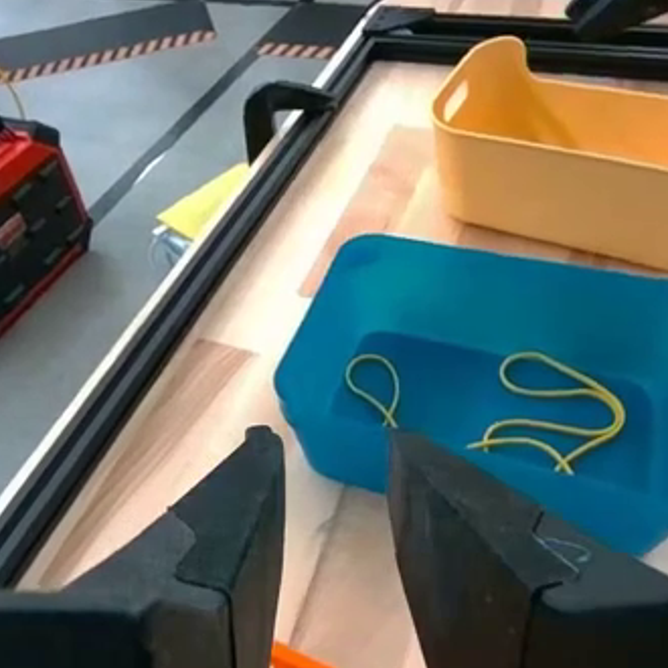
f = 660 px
> My hand camera: how far up or down to the yellow basket located at [620, 173] from my aim?
1.9 cm up
> Left of the end effector or right of it, where's the yellow basket located at [620, 173]?
(A) left
(B) right
(B) right
> am i left of the blue basket located at [440, 306]
(A) Yes
(B) No
(A) Yes
> How far forward of the tool tip is the blue basket located at [440, 306], along the tool axis?
(A) 126.8 cm
(B) 57.8 cm
(C) 26.3 cm
(C) 26.3 cm
